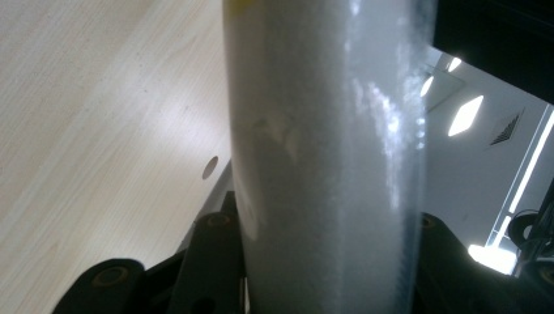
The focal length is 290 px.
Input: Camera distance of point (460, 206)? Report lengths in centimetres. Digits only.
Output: 259.1
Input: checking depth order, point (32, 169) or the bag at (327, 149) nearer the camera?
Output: bag at (327, 149)
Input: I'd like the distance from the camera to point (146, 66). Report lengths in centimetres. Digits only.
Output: 24.7
